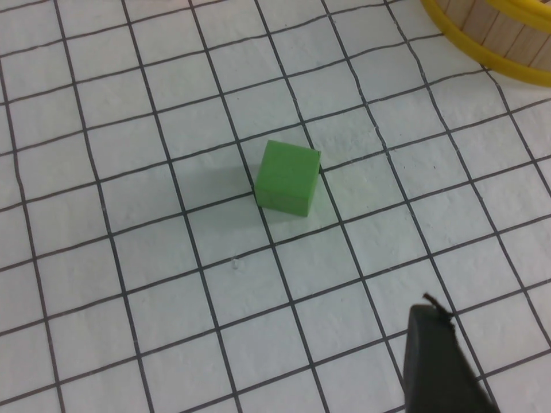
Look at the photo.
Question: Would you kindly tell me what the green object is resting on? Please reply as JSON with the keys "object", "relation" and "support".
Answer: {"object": "green cube", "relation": "on", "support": "white surface with a grid of dark lines"}

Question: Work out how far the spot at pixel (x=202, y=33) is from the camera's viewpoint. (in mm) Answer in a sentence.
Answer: The picture puts the spot at pixel (x=202, y=33) at a depth of 395 mm.

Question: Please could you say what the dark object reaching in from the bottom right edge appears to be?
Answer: Part of the robot's gripper

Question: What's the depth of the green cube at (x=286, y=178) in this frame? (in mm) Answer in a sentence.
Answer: From the lens, the green cube at (x=286, y=178) is about 317 mm away.

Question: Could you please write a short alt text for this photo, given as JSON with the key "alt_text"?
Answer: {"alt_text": "A small block on a white surface marked with a grid of dark lines, with part of a round yellow-rimmed object at the top right and a dark gripper at the bottom right."}

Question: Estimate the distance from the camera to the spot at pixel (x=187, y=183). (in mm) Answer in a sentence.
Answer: The scene depth at the spot at pixel (x=187, y=183) is 354 mm.

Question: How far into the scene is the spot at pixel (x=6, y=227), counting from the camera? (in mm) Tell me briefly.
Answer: The depth of the spot at pixel (x=6, y=227) is 346 mm.

